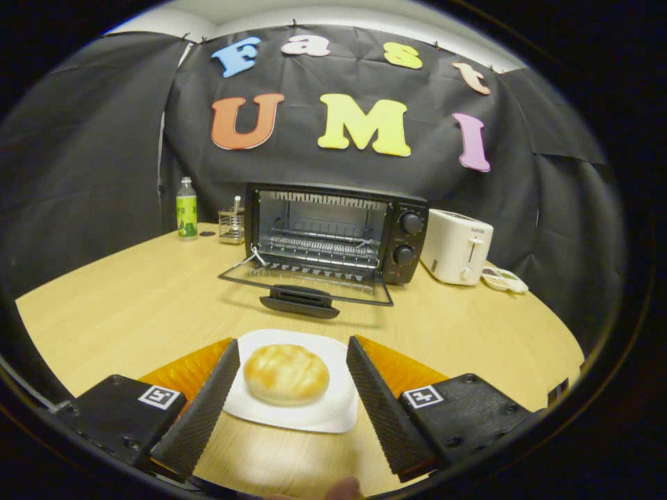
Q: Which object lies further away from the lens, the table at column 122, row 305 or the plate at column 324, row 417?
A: table
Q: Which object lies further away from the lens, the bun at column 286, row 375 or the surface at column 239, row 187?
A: surface at column 239, row 187
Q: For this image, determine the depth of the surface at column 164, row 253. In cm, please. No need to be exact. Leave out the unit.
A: 43
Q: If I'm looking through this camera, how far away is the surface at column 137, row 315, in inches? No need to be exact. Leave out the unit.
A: 9
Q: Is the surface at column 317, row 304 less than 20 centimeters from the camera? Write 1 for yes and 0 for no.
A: 0
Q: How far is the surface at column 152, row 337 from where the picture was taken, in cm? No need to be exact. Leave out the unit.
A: 19
